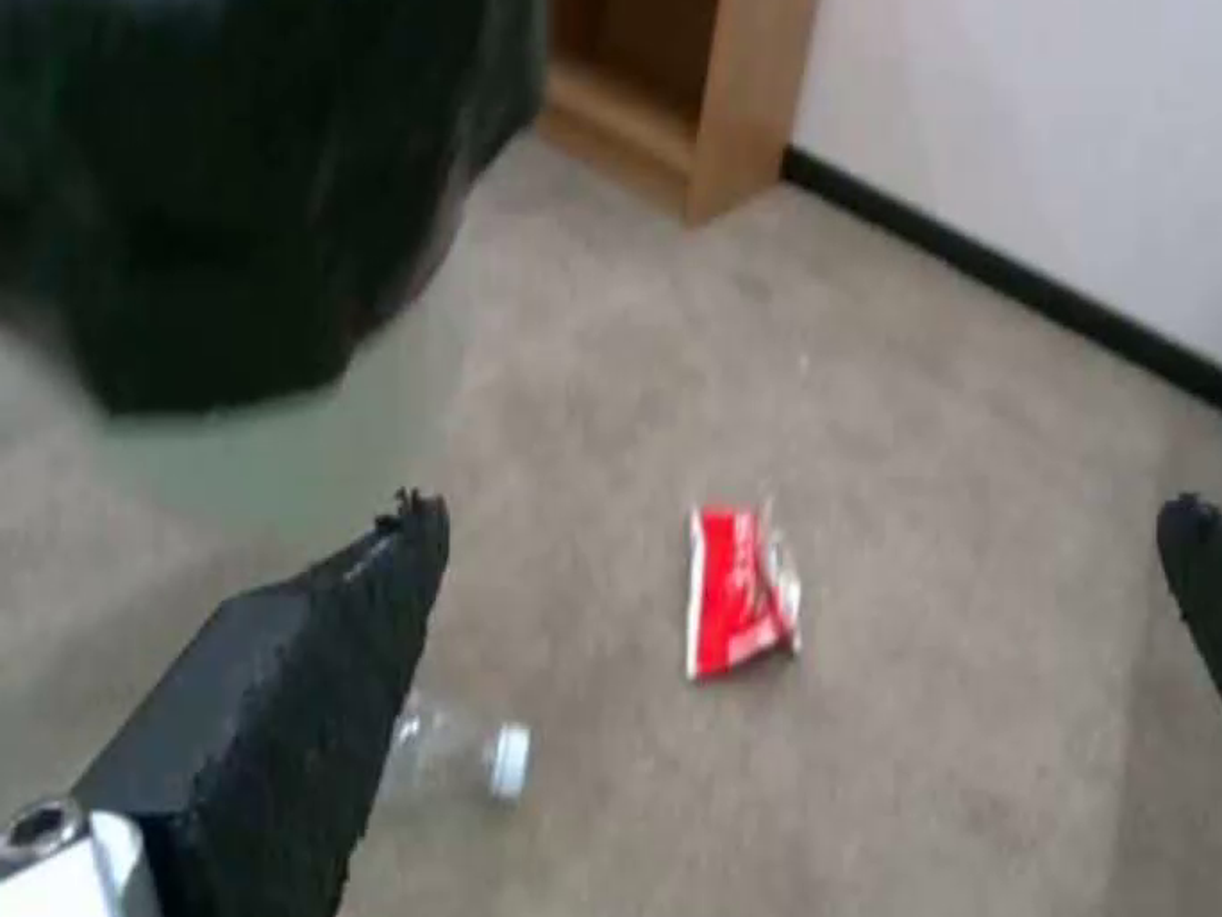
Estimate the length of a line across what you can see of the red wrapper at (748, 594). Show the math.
True size ≈ 9.4 cm
Opposite edges: (690, 594), (799, 594)
Size in pixels = 799 - 690 = 109 px
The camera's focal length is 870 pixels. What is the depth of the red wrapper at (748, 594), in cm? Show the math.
Depth = focal length · true size / size in pixels = 870 · 9.4 / 109 = 75.0 cm
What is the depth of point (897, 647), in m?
0.75
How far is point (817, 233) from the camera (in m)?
1.38
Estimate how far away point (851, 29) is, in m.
1.40
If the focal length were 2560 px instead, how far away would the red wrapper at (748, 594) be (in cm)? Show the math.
Depth = focal length · true size / size in pixels = 2560 · 9.4 / 109 = 220.8 cm
